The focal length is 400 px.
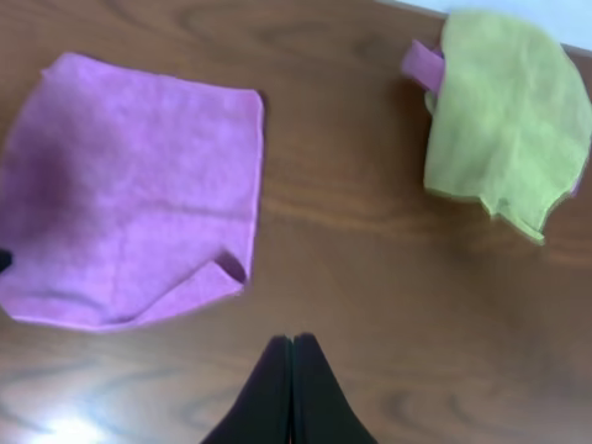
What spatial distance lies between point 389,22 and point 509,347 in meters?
0.473

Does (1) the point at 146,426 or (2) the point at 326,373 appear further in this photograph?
(1) the point at 146,426

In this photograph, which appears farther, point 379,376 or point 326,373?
point 379,376

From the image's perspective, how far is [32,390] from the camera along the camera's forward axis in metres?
0.396

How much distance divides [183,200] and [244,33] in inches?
9.61

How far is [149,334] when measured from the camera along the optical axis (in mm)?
428

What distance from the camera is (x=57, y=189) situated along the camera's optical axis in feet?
1.442

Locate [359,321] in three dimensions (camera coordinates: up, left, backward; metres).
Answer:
(-0.117, -0.075, -0.475)

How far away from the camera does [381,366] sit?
46.9 cm

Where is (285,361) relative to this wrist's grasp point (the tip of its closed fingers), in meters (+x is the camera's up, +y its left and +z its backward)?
(0.007, 0.000, 0.018)

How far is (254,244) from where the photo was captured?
0.471 meters

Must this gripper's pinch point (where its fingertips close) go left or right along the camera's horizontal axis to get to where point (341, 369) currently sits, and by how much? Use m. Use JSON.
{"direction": "right", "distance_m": 0.053}

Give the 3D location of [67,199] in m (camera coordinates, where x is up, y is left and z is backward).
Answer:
(0.025, 0.255, -0.439)

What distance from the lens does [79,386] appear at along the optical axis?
40.5 cm

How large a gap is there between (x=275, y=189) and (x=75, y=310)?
0.257 metres

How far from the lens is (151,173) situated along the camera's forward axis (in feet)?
1.518

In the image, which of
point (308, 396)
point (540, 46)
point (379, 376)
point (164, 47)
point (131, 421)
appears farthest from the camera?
point (540, 46)

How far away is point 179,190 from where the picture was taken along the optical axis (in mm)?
464

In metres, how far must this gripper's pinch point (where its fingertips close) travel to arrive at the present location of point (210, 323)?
0.368

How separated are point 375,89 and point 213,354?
1.309ft

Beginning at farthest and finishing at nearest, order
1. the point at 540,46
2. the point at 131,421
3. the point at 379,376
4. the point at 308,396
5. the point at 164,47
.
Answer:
the point at 540,46 → the point at 164,47 → the point at 379,376 → the point at 131,421 → the point at 308,396

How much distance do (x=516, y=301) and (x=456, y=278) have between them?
0.285 feet

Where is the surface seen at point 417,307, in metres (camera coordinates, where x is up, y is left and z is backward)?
(-0.105, -0.149, -0.493)

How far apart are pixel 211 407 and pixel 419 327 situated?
0.258 metres

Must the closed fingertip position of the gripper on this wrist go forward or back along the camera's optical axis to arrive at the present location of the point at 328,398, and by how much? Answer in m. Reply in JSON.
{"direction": "back", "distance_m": 0.031}

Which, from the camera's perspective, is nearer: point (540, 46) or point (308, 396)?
point (308, 396)

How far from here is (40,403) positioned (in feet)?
1.297
